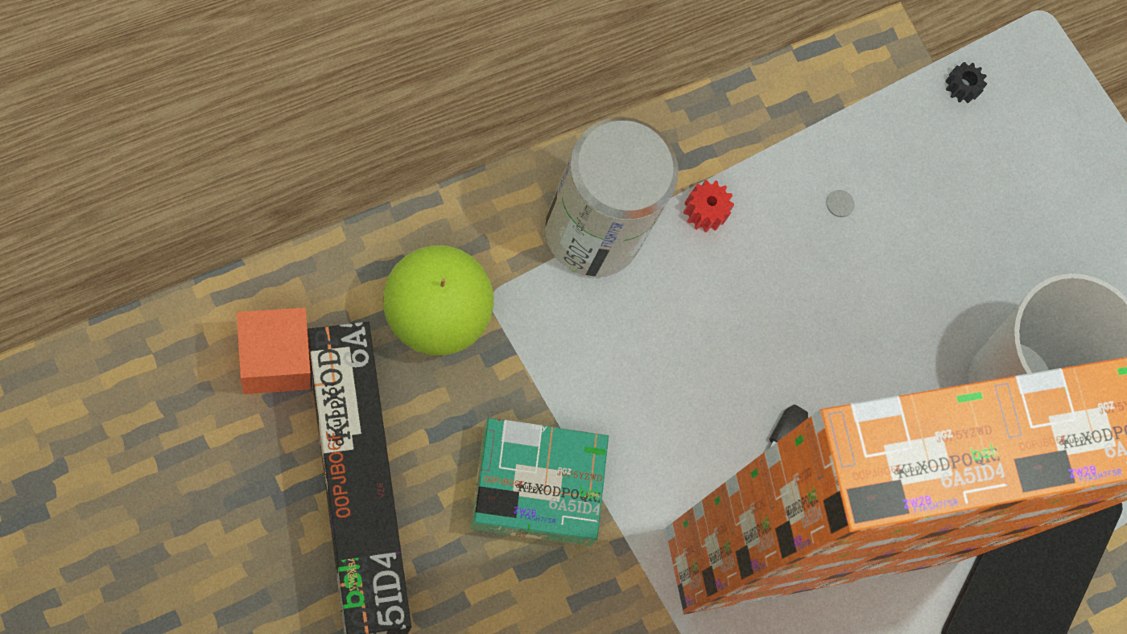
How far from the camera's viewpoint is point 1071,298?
3.404ft

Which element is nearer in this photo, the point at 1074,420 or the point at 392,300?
the point at 1074,420

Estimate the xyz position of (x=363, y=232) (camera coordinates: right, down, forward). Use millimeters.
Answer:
(-131, -55, 1065)

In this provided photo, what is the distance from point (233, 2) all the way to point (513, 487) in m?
1.095

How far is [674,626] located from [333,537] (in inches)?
8.77

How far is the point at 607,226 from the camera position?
0.982 m

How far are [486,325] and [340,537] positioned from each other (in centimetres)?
16.2

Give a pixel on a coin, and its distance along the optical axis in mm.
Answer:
[840, 203], 1119 mm

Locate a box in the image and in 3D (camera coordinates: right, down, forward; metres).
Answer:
(539, 482), at (-0.015, 0.103, 1.006)

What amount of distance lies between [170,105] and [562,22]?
1.571 feet

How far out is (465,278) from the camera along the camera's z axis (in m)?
1.001

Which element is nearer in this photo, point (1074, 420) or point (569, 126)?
point (1074, 420)

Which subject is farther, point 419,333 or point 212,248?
point 212,248

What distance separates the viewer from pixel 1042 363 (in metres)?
1.105

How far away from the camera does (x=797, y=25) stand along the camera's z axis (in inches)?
79.64

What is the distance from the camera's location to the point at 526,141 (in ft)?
6.314

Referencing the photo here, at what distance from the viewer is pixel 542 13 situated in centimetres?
197.5

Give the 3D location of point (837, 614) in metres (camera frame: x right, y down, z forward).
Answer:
(0.176, 0.191, 1.039)

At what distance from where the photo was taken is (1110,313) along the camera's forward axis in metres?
1.028
